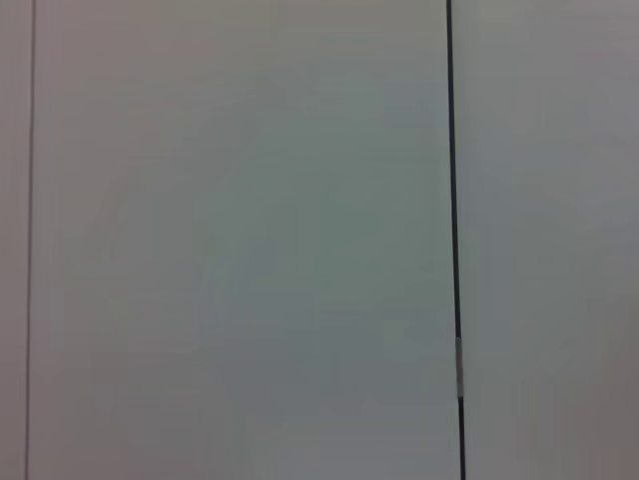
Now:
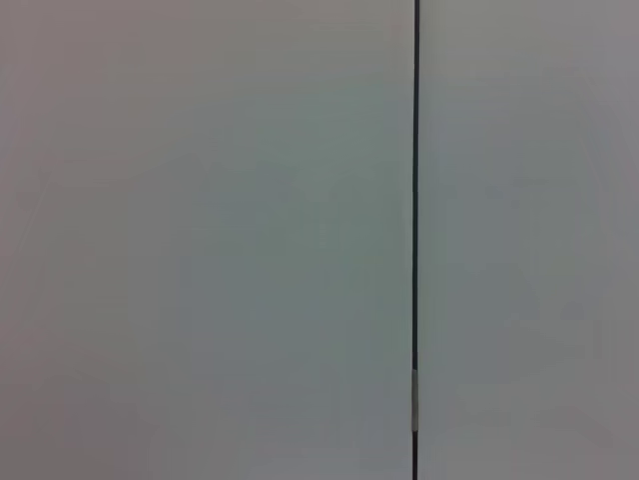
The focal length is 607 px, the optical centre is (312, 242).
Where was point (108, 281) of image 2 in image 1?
[157, 262]
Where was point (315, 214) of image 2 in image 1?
[353, 188]
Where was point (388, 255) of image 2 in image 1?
[428, 225]
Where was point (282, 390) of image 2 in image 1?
[329, 360]
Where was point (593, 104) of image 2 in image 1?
[632, 61]
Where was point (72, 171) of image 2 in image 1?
[117, 158]
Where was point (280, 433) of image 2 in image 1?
[329, 402]
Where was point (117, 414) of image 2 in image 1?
[173, 388]
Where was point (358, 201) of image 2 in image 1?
[396, 173]
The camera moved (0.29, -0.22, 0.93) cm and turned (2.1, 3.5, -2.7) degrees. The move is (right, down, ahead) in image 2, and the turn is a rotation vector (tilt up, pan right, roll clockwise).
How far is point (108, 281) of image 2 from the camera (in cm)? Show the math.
Match in image 1: (157, 262)
Lens distortion: small
With the camera's turn undone = (157, 262) rotated by (-2.1, -3.5, 2.7) degrees = (115, 277)
Parallax in x = 115 - 108 = 7 px, too small to triangulate
Depth by eye ≈ 49.7 cm
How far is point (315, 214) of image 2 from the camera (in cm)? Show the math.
Match in image 1: (353, 188)
Lens distortion: small
With the camera's turn undone = (353, 188) rotated by (-2.1, -3.5, 2.7) degrees = (318, 212)
Parallax in x = 318 - 315 = 3 px, too small to triangulate
Depth by eye ≈ 47.2 cm
